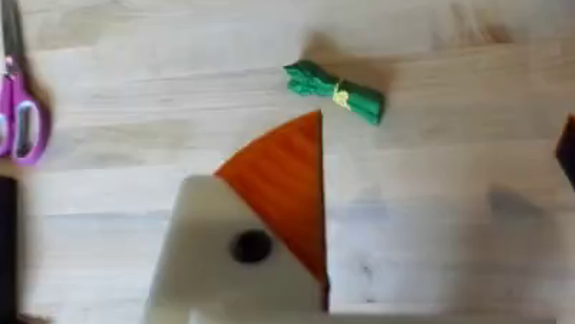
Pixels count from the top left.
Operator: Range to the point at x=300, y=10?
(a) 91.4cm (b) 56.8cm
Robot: (b) 56.8cm
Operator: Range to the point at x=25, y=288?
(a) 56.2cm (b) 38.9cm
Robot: (a) 56.2cm
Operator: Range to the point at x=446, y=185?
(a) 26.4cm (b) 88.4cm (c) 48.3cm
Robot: (c) 48.3cm
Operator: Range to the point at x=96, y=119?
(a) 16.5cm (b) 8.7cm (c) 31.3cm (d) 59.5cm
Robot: (d) 59.5cm
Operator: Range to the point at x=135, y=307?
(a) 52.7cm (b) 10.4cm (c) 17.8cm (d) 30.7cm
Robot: (a) 52.7cm
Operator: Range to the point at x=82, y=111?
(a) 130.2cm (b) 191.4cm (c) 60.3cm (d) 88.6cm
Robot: (c) 60.3cm
